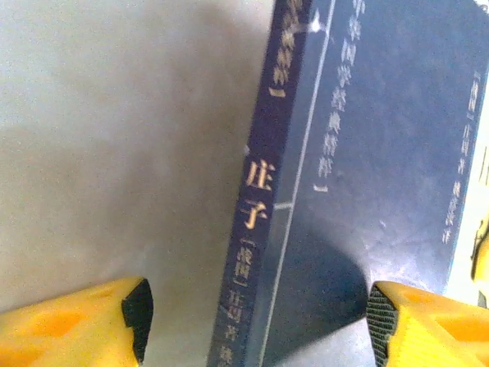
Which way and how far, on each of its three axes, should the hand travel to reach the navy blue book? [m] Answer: right 0.034 meters, up 0.052 meters and forward 0.016 meters
